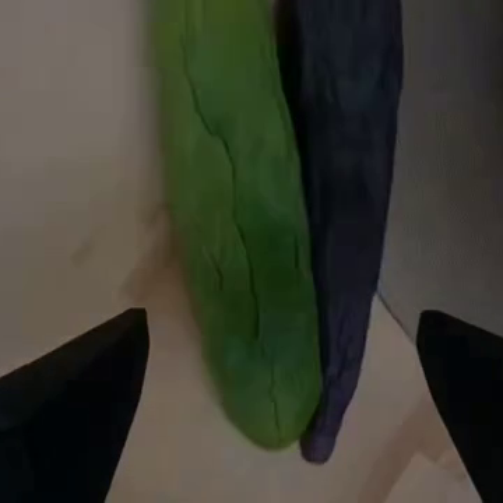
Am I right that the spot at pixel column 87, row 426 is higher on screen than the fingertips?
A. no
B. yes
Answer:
A. no
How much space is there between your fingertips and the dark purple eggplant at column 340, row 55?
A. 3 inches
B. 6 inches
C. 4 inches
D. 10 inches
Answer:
A. 3 inches
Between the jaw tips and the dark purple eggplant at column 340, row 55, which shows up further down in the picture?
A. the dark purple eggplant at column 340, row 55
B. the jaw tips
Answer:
B. the jaw tips
